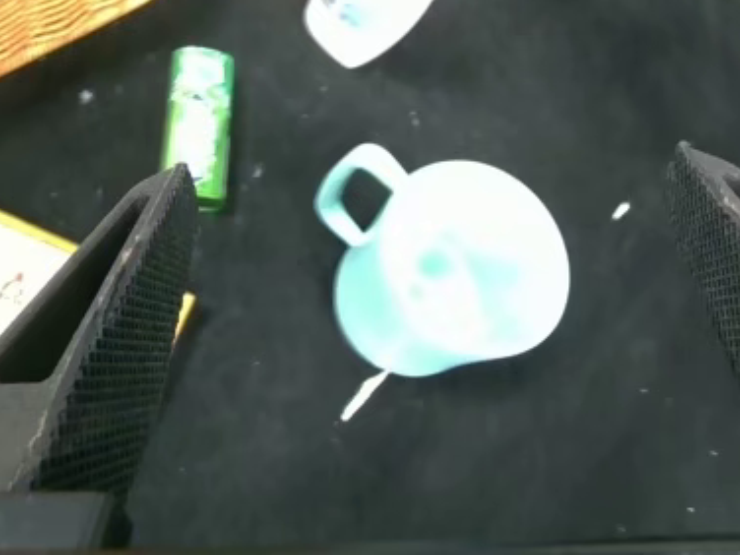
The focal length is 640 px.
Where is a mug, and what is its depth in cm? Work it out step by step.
Pixel: (455, 270)
Opposite edges: (428, 165), (467, 362)
Apparent span = sqrt((467 - 428)^2 + (362 - 165)^2) = 201 px
Real span: about 7.6 cm
Depth = focal length * real span / apparent span = 640 * 7.6 / 201 = 24.2 cm
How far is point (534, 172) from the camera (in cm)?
38.8
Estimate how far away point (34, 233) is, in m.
0.265
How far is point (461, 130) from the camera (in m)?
0.380
